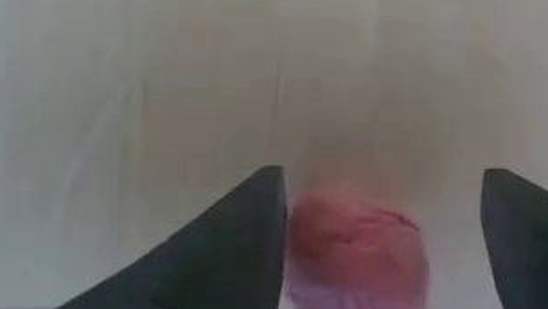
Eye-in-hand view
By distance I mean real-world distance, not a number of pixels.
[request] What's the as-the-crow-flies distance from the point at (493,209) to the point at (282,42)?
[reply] 4.9 cm
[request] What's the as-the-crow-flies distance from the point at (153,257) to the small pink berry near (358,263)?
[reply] 4.0 cm
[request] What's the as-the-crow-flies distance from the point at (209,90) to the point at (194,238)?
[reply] 3.9 cm
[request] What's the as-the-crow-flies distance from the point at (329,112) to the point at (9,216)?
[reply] 6.4 cm
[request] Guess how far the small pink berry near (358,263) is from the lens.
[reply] 10.2 cm
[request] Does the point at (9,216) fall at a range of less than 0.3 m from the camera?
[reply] yes
